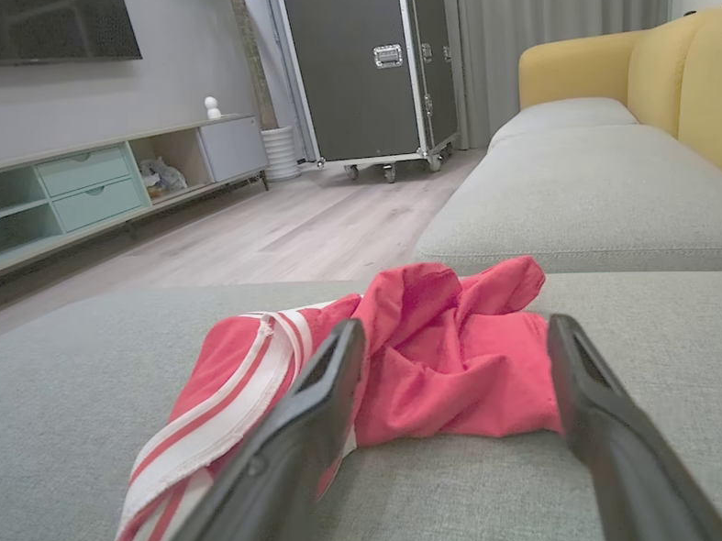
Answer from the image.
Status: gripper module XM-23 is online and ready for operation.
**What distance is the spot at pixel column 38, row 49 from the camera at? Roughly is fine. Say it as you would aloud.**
Two hundred thirty-two centimetres

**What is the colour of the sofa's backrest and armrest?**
The sofa's backrest and armrest are yellow.

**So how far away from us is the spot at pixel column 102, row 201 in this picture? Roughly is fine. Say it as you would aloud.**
Two hundred twenty-eight centimetres

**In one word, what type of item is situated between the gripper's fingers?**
Clothing

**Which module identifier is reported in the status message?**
The reported module identifier is XM-23.

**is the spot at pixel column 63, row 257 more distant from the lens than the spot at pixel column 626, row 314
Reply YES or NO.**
YES

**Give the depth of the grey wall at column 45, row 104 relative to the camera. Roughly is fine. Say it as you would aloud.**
Two hundred forty-three centimetres

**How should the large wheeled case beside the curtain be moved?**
Roll it gently on its casters.

